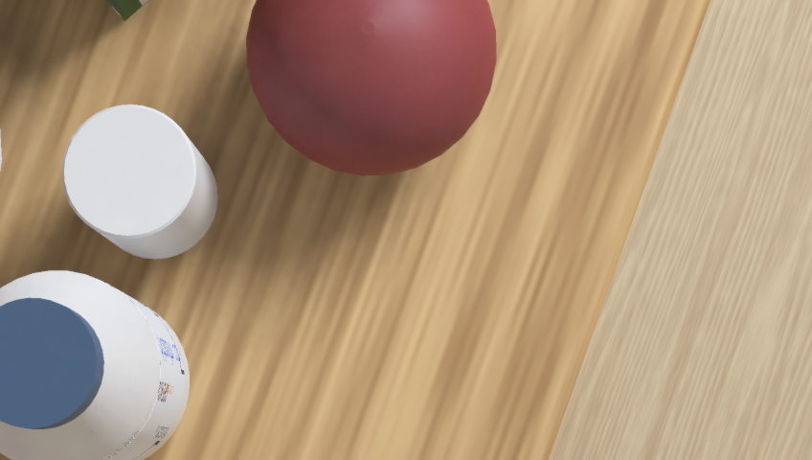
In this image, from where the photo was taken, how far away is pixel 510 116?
71.1 centimetres

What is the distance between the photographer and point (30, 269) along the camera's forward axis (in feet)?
2.33

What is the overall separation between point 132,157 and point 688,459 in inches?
35.72

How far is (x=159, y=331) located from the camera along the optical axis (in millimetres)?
656

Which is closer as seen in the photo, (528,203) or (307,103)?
(307,103)

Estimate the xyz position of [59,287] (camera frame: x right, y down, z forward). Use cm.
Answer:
(-8.3, 1.4, 61.5)

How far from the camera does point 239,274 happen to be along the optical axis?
70.8 cm

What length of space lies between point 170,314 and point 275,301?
2.9 cm

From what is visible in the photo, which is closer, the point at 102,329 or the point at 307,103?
the point at 102,329

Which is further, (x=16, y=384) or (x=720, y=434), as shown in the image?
(x=720, y=434)

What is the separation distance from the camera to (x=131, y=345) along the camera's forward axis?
615 mm

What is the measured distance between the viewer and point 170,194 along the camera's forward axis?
2.128ft

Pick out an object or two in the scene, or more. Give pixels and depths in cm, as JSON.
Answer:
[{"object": "cylinder", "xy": [140, 181], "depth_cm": 64.9}, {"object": "bottle", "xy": [85, 371], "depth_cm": 58.6}]

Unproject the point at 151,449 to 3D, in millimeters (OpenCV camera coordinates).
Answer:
(-69, 59, 692)

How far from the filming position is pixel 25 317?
58.8 centimetres

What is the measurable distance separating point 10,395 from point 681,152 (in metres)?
0.98

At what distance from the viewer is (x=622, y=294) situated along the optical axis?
1.52 meters

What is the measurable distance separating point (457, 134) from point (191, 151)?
0.07m
